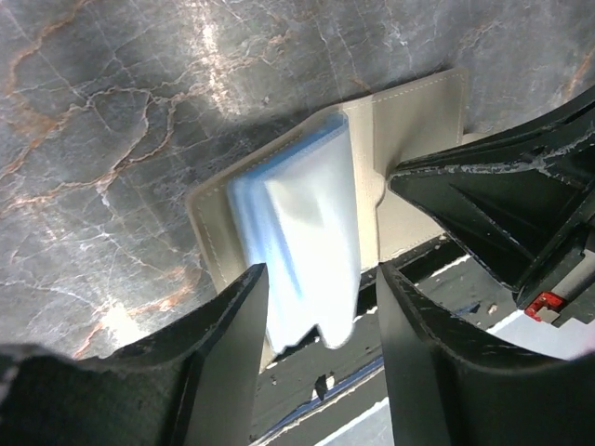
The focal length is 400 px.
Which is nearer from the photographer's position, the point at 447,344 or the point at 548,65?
the point at 447,344

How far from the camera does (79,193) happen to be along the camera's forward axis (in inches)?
5.96

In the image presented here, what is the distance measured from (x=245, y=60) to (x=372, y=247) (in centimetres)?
13.0

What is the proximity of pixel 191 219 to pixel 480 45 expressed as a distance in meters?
0.17

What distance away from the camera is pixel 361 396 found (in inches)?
12.25

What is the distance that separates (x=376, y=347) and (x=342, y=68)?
202mm

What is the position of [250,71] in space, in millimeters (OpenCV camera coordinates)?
(-18, -58, 157)

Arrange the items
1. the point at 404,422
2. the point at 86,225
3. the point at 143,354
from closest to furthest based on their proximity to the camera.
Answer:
the point at 143,354 < the point at 404,422 < the point at 86,225

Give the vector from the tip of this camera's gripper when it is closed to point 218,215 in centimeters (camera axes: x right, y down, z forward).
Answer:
(-4.4, -2.3, 3.3)

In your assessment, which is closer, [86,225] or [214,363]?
[214,363]

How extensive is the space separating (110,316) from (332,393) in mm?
173

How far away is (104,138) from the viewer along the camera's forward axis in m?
0.15

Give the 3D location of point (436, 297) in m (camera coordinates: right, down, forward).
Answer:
(0.106, 0.057, 0.299)

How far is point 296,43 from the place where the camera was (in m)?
0.16

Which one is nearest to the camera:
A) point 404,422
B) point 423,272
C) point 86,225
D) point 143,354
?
point 143,354

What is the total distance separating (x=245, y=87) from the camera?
159 mm

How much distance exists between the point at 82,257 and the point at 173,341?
0.10 m

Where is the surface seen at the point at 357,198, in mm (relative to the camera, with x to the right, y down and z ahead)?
(32, -13, 211)

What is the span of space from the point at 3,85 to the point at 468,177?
16.9cm

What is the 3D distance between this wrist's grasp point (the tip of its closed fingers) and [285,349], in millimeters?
118

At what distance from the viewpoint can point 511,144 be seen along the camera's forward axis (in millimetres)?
154

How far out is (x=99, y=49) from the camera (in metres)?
0.13

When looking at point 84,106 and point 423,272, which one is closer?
point 84,106

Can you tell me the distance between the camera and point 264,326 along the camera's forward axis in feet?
0.46

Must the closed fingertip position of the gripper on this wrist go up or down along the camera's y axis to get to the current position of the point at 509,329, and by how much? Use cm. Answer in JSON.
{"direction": "down", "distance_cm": 9.1}

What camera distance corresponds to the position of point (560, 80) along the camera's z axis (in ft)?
0.80

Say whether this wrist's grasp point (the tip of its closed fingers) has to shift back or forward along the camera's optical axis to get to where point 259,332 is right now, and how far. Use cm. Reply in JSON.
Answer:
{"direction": "back", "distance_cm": 1.9}
